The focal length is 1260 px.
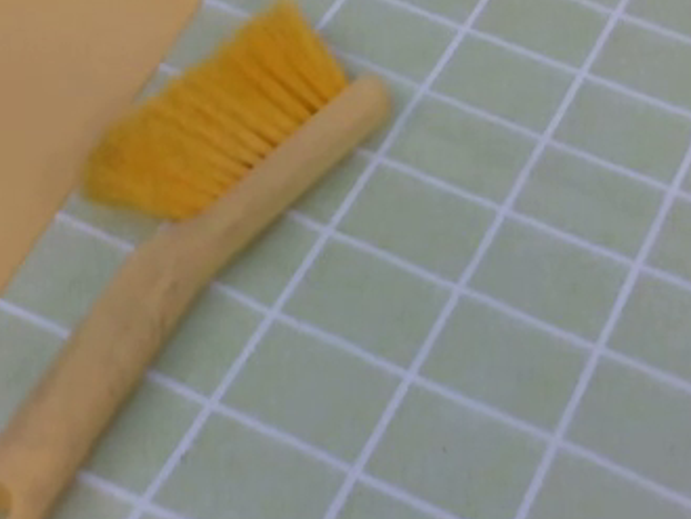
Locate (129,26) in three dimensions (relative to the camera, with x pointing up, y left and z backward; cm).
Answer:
(8.5, 7.9, -46.5)

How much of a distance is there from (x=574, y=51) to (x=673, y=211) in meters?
0.08

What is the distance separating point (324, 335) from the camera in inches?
15.59

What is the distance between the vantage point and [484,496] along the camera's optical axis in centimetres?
36.9

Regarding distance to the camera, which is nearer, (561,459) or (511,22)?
(561,459)

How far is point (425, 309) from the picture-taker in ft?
1.34

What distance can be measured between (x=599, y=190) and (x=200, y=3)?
0.532 ft

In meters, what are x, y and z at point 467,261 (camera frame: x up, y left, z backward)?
(-0.001, -0.040, -0.423)

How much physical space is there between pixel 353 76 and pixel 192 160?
8.5cm

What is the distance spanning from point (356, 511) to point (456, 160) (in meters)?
0.14

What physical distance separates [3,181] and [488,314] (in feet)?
0.54

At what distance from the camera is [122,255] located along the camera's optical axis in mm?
403

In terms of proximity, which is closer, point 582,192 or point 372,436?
point 372,436

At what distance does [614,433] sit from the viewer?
0.39 meters

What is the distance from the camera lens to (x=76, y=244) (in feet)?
1.32

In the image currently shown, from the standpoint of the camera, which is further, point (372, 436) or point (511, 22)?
point (511, 22)

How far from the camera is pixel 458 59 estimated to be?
48.2 centimetres

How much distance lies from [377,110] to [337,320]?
82 mm

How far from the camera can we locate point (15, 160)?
1.380ft

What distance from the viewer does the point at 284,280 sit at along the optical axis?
0.41 meters

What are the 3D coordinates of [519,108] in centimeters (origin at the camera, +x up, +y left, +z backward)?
(5.5, -6.3, -47.2)
